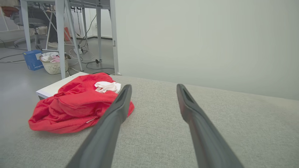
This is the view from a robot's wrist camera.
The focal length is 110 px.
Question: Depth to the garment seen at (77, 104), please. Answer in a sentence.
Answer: It's roughly 22.0 cm from the lens.

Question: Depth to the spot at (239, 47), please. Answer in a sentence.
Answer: It's roughly 55.4 cm from the lens.

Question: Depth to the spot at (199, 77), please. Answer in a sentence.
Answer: It's roughly 67.1 cm from the lens.

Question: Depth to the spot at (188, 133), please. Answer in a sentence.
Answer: It's roughly 25.3 cm from the lens.

